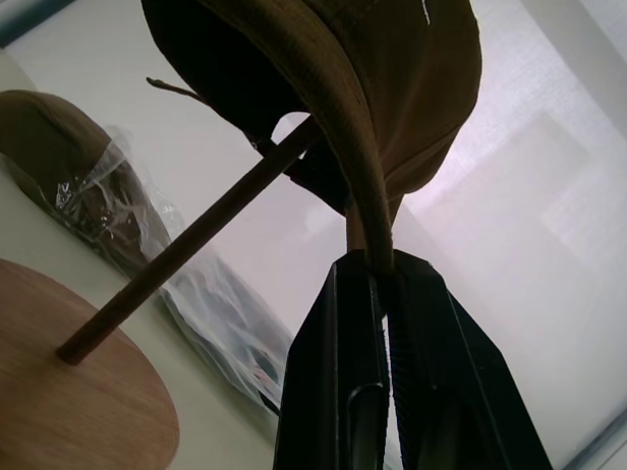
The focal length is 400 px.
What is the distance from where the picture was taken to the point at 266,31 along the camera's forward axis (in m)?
0.066

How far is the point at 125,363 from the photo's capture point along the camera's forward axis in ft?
0.645

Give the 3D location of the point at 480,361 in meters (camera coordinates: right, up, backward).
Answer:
(0.027, -0.020, -0.064)

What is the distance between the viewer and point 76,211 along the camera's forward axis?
366 millimetres

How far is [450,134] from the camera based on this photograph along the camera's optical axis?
0.161m

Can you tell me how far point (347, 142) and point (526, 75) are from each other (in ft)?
2.702

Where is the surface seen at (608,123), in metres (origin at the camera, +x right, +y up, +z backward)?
(0.554, 0.210, -0.751)

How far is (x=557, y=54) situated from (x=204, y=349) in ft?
2.625

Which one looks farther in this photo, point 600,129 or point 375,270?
point 600,129

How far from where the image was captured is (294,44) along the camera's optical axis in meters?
0.067

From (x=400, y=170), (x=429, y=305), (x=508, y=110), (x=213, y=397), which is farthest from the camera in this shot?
(x=508, y=110)

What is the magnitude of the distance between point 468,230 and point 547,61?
35.0cm

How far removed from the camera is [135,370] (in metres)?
0.200

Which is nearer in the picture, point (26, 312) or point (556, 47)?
point (26, 312)

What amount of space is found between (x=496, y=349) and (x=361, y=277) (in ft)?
0.087

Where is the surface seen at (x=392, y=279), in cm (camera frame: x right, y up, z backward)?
(1.6, -0.9, -8.2)

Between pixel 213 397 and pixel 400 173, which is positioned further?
pixel 213 397

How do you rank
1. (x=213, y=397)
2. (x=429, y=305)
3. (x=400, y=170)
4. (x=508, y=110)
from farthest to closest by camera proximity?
(x=508, y=110) → (x=213, y=397) → (x=400, y=170) → (x=429, y=305)

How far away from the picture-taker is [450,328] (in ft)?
0.223

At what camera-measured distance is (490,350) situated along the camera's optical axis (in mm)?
66

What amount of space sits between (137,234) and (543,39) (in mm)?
784

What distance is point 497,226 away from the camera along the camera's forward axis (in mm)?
740

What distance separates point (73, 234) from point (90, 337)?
0.860 ft
